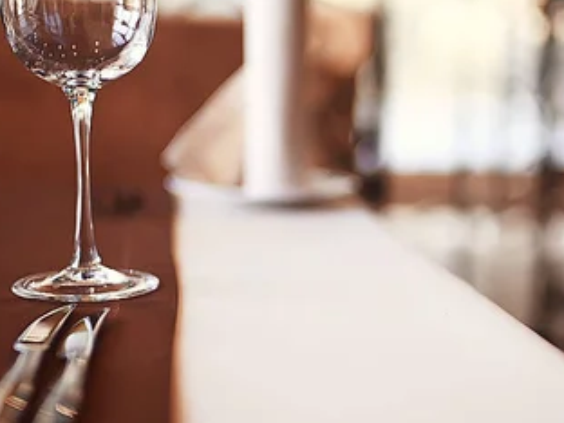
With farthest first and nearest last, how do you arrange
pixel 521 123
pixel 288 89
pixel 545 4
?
1. pixel 521 123
2. pixel 545 4
3. pixel 288 89

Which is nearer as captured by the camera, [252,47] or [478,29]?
[252,47]

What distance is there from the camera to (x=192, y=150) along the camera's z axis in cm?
112

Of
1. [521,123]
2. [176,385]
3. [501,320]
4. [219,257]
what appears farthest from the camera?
[521,123]

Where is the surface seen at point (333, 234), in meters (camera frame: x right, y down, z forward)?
(0.04, 0.02, 0.90)

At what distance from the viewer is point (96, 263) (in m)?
0.76

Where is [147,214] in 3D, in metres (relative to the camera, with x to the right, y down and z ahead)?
(-0.12, 0.00, 1.02)

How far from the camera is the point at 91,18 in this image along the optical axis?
27.4 inches

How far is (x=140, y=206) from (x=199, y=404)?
57 cm

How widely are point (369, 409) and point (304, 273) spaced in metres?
0.28

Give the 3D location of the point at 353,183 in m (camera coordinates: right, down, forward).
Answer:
(0.07, -0.03, 1.14)

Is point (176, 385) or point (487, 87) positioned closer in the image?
point (176, 385)

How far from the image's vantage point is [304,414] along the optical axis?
0.48 meters

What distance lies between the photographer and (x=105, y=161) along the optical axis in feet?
5.38

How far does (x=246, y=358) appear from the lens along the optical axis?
56cm

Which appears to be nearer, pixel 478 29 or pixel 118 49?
pixel 118 49

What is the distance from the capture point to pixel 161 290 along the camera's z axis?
0.71 meters

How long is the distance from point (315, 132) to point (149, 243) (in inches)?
31.1

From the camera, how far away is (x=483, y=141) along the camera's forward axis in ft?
23.1

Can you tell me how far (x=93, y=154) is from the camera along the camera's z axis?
1643 mm

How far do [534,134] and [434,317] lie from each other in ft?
19.9

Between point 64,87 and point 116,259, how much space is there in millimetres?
135

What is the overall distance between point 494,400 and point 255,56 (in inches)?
23.3
